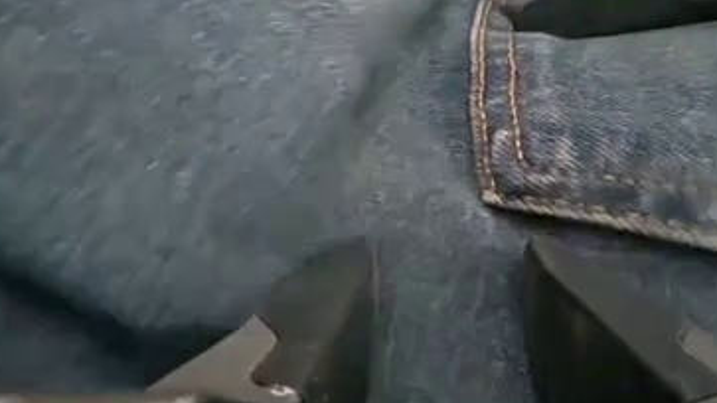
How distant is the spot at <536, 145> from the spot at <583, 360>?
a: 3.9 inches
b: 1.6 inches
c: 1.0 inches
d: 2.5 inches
b

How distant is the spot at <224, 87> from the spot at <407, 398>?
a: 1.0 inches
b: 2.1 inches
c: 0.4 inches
b

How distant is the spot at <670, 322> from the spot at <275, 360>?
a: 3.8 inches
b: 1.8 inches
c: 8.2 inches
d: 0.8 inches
b

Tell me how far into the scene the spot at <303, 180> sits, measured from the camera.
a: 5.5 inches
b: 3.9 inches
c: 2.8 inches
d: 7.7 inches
b

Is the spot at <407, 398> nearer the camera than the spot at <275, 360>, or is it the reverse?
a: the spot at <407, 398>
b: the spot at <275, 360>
b

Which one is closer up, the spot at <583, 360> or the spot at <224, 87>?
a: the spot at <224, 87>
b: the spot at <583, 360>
b

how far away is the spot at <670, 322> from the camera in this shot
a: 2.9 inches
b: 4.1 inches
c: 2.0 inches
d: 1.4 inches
a

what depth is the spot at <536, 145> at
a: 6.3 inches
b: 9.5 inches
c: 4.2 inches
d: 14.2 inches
c

